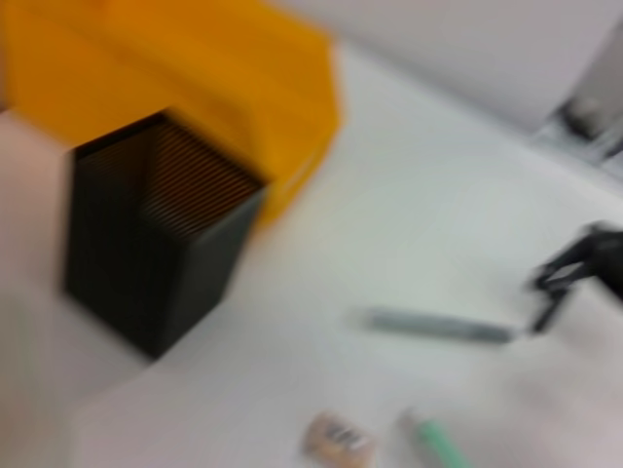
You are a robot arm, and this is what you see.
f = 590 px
the green pen at x=433, y=445 vs the pen holder at x=157, y=234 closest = The pen holder.
the eraser at x=339, y=440 range from camera = 330 millimetres.
sensor-to-white desk at x=409, y=223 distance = 517 millimetres.
